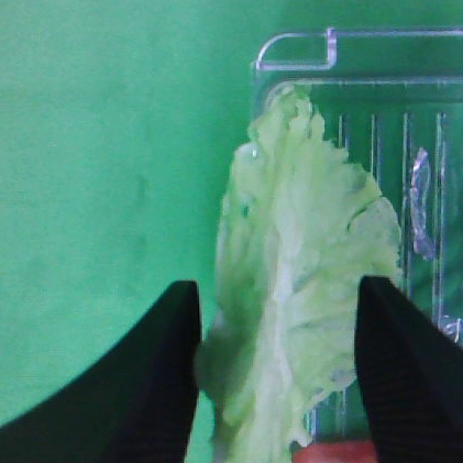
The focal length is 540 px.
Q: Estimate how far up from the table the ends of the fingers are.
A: Roughly 2.8 inches.
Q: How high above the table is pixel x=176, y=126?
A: Roughly 0.0 inches.
